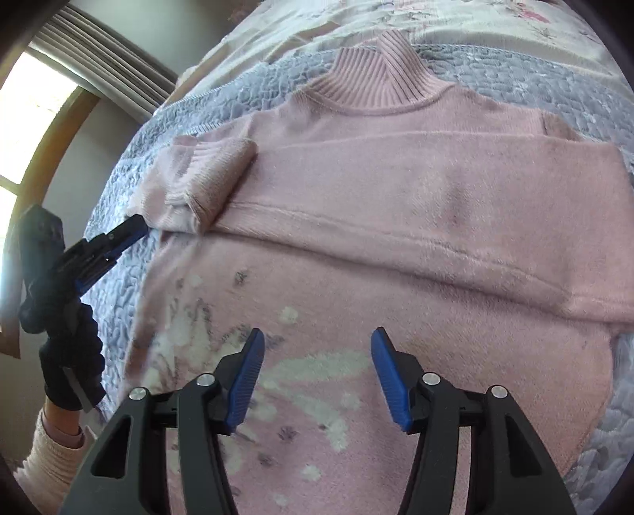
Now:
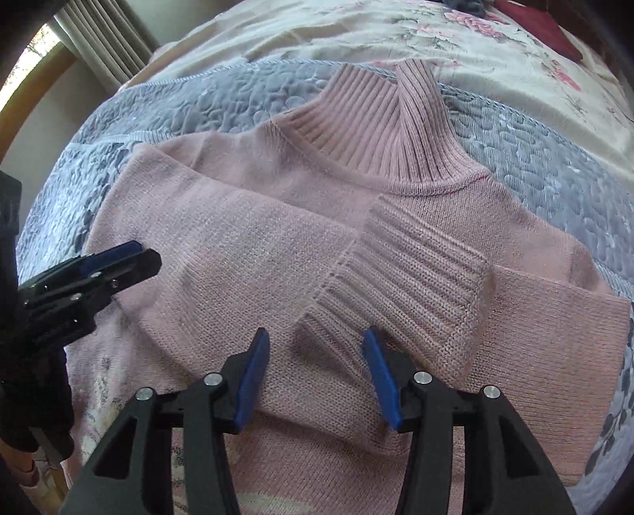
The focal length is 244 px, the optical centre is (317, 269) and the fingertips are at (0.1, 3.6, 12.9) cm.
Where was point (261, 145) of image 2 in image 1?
[295, 108]
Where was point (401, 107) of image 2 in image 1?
[386, 63]
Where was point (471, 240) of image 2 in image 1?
[454, 125]
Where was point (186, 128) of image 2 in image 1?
[234, 116]
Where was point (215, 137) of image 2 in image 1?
[259, 114]
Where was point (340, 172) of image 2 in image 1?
[353, 111]
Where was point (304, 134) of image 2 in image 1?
[323, 94]
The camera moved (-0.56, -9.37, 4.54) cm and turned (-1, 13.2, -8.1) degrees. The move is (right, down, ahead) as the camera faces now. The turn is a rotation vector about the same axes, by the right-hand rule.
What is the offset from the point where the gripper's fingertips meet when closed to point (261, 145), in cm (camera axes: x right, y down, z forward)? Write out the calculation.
Match in image 1: (295, 108)
Lens distortion: too large to triangulate
Depth by eye ≈ 17.7 cm
Right of the camera ≈ -4.6 cm
Down from the camera ≈ -10.1 cm
From the fingertips = (right, down, depth) - fingertips = (-4.6, -10.1, 17.7) - (0.1, 3.6, 12.9) = (-4.7, -13.7, 4.8) cm
If I closed now, would that point be between the fingertips? no
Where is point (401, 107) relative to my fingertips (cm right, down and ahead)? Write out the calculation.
Match in image 1: (386, 63)
Lens distortion: too large to triangulate
Depth by eye ≈ 16.4 cm
Right of the camera ≈ 7.2 cm
Down from the camera ≈ -13.9 cm
From the fingertips = (right, down, depth) - fingertips = (7.2, -13.9, 16.4) - (0.1, 3.6, 12.9) = (7.1, -17.5, 3.5) cm
If I closed now, would that point be between the fingertips? no
